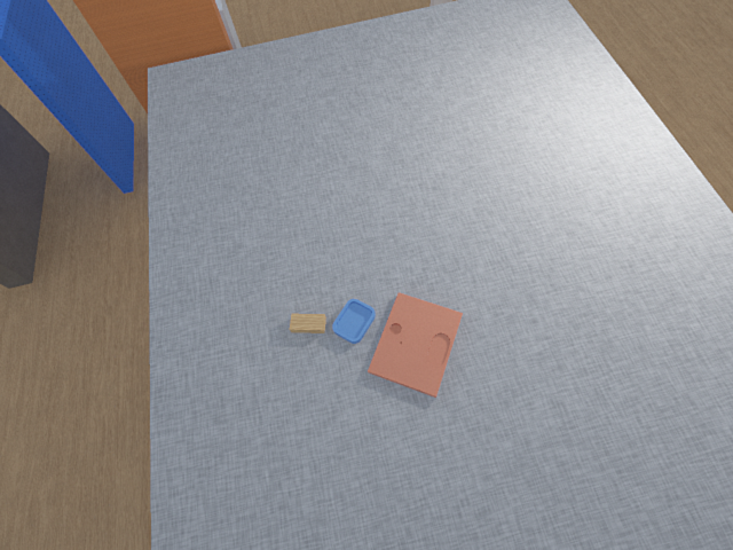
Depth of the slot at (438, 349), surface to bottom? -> Approximately 0.004m.
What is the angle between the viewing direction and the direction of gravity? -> Approximately 27 degrees.
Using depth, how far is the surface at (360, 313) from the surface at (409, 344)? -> Approximately 0.113m.
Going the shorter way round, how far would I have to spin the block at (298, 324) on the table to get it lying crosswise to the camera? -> Approximately 3 degrees.
